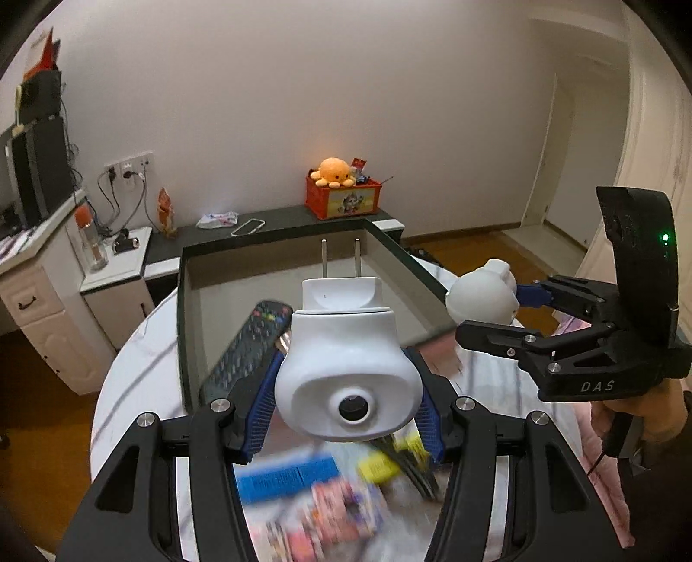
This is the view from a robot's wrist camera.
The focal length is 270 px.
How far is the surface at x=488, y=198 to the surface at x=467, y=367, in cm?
The actual distance between the surface at x=488, y=198 and the surface at x=467, y=367 is close to 235.0 centimeters.

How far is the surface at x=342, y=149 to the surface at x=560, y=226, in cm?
The actual distance between the surface at x=342, y=149 and the surface at x=560, y=226 is close to 351.5 centimeters.

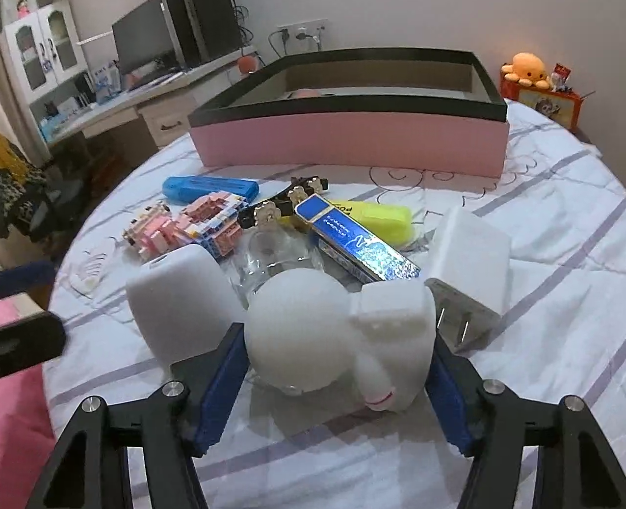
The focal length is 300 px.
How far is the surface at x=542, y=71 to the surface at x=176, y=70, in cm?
The actual distance between the surface at x=542, y=71 and the surface at x=176, y=70 is close to 148.0 centimeters.

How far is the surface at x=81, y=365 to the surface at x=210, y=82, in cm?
The actual distance between the surface at x=81, y=365 and the surface at x=210, y=82 is close to 113.3 centimeters.

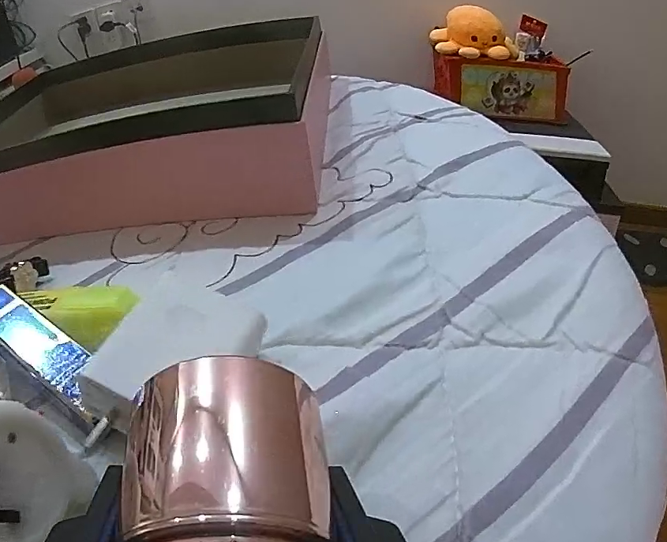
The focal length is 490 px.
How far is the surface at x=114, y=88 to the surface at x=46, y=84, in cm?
The actual distance between the surface at x=114, y=88 and the surface at x=46, y=84 is close to 7.8 centimeters.

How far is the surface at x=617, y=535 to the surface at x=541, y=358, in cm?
The actual distance between the surface at x=617, y=535 and the surface at x=541, y=358 is close to 6.3 centimeters.

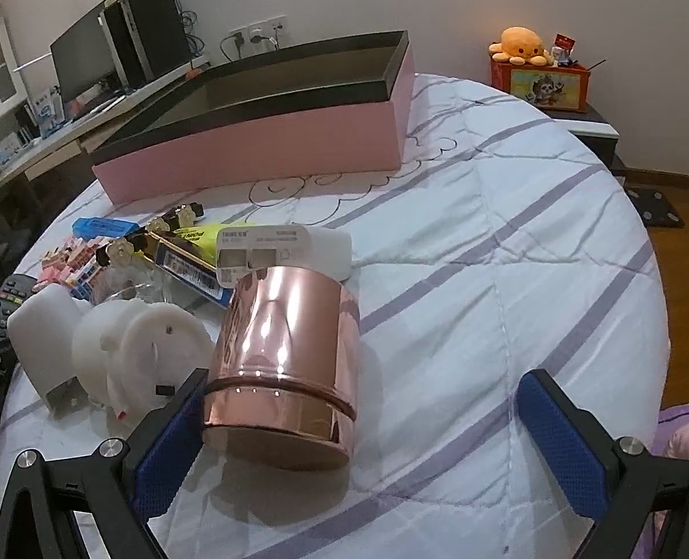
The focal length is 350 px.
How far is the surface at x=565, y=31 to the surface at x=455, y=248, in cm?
The actual distance between the surface at x=565, y=31 and the surface at x=455, y=248 is close to 136.0 centimeters.

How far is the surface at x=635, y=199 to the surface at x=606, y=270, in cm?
The actual distance between the surface at x=635, y=199 and the surface at x=606, y=270 is close to 151.2 centimeters.

